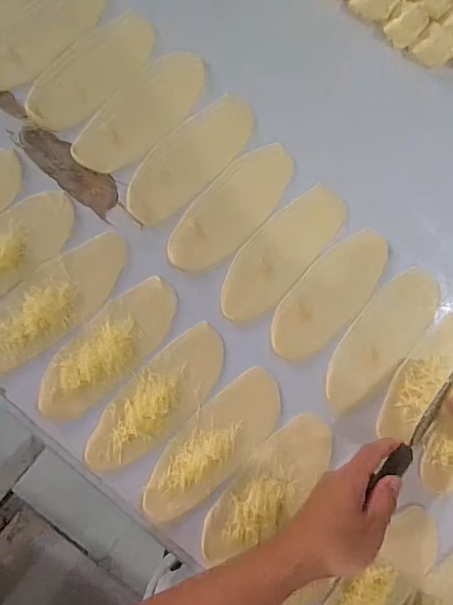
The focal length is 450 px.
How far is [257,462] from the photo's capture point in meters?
0.49

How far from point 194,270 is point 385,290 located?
228mm

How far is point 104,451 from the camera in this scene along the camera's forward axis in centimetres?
47.3

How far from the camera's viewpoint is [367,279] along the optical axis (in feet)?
1.75

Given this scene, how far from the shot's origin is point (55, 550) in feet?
3.89

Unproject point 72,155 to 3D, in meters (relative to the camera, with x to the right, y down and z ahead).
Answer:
(-0.176, -0.168, 0.514)

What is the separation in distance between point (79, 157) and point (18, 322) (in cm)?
19.8

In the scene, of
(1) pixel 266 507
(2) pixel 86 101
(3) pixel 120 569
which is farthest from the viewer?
(3) pixel 120 569

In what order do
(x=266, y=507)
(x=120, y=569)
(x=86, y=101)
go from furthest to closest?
(x=120, y=569) > (x=86, y=101) > (x=266, y=507)

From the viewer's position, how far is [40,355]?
47.7 centimetres

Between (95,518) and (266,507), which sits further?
(95,518)

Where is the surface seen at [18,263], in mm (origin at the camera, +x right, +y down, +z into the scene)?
(-228, -43, 492)

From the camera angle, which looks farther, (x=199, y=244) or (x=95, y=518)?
(x=95, y=518)

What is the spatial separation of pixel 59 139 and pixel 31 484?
1.01 meters

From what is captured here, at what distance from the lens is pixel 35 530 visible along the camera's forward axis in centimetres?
119.2

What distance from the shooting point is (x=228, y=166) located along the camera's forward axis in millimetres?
517

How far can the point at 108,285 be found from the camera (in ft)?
1.64

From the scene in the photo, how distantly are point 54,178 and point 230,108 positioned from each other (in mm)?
215

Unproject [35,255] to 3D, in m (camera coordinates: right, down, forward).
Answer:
(-0.211, -0.052, 0.497)

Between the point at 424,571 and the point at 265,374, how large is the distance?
0.899 feet

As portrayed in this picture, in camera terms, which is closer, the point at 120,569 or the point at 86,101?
the point at 86,101

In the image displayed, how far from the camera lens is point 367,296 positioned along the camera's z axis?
0.53 m

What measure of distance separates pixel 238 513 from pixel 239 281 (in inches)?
9.89
